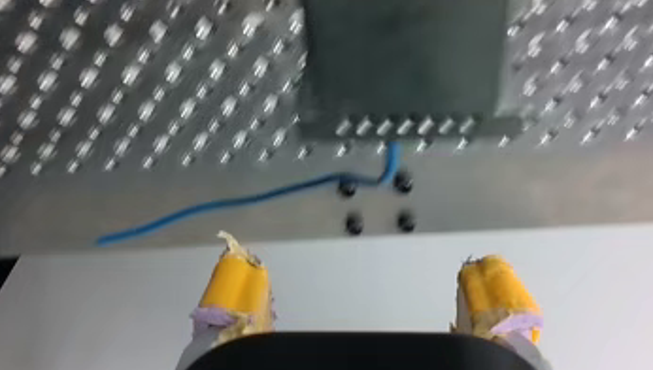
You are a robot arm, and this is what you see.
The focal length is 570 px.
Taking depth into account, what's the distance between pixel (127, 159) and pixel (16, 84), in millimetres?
Roughly 59 millimetres.
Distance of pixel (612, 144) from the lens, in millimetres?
That's 273 millimetres.
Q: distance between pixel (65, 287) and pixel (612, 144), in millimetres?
I get 400 millimetres.
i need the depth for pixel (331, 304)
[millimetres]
Roughly 400 millimetres.
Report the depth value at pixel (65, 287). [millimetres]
The camera is 454 millimetres from pixel (65, 287).
